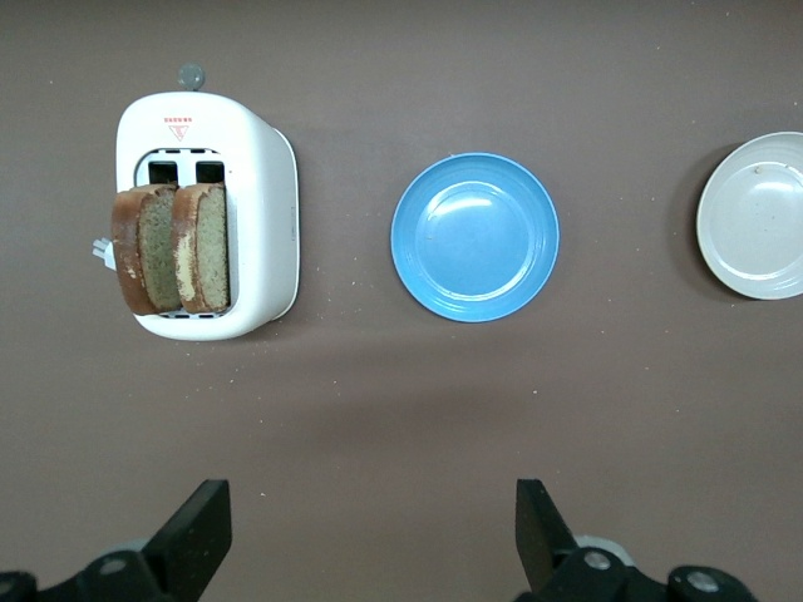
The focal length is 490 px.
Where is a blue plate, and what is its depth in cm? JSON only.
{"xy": [474, 235], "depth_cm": 59.0}
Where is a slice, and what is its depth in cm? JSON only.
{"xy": [198, 207], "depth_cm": 37.1}
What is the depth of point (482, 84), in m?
0.570
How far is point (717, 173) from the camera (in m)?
0.564
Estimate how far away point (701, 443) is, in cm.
63.8
